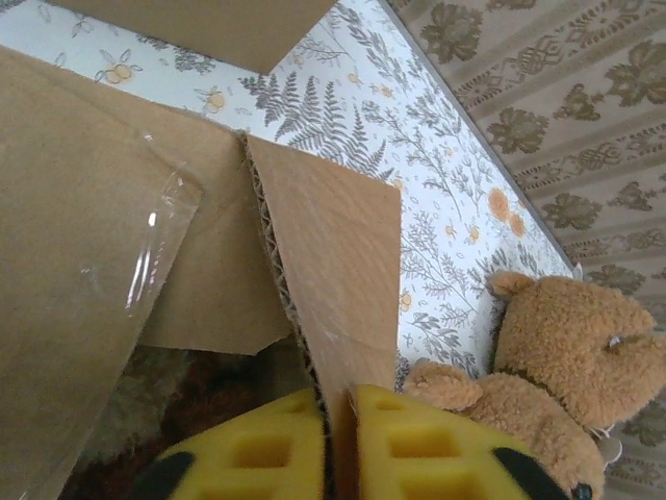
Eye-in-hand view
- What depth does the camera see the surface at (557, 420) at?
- It's 31.1 centimeters away.
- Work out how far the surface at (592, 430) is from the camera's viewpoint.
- 33.4 centimeters from the camera.
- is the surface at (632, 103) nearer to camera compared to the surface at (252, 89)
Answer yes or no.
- No.
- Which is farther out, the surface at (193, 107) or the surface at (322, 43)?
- The surface at (322, 43), I'd say.
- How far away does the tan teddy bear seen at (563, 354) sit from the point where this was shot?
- 35.3 centimeters from the camera.
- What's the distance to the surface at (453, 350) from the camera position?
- 39.6 centimeters.
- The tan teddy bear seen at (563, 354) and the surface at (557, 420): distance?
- Around 6.5 centimeters, point to point.
